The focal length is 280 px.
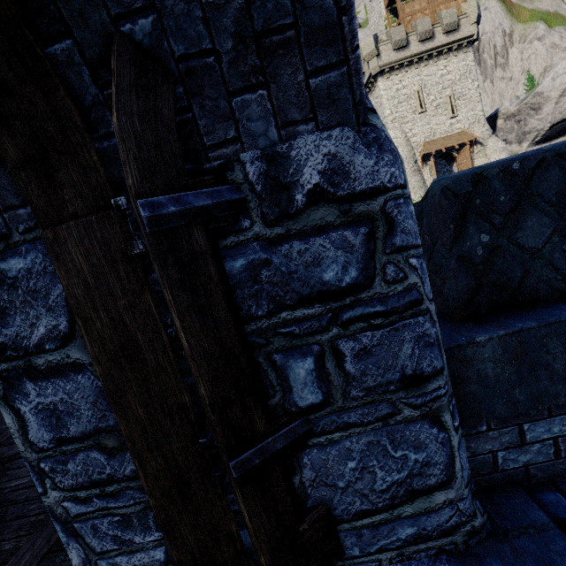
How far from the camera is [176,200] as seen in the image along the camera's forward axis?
1160 millimetres

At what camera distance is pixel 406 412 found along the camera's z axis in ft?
4.69

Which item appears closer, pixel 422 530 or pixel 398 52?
pixel 422 530

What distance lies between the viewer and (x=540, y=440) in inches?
69.9

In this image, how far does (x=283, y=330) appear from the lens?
4.54 feet

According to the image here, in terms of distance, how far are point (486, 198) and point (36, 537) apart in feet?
14.9

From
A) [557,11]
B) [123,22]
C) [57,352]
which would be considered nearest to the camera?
[123,22]

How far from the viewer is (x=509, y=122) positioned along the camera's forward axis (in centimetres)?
3528

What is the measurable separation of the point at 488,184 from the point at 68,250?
95.3 inches

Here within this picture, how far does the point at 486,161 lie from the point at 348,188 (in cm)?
3825

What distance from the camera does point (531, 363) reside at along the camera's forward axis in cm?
169

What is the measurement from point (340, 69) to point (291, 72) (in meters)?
0.21

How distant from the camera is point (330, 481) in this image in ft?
4.94

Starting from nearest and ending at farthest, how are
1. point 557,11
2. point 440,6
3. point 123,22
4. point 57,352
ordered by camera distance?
point 123,22, point 57,352, point 440,6, point 557,11

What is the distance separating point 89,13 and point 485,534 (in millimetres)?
3074

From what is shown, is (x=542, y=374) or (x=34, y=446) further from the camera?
(x=542, y=374)

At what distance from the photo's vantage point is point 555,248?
1852 mm

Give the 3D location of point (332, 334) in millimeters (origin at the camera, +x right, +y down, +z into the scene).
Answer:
(243, 252, 1379)

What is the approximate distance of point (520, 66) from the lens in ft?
150

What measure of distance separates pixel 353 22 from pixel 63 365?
81.3 inches

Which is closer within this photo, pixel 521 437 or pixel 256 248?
pixel 256 248

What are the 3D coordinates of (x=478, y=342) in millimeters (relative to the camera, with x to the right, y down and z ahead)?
(1165, 355, 1684)

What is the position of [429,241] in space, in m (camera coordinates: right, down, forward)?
(1.07, -0.30, 2.06)
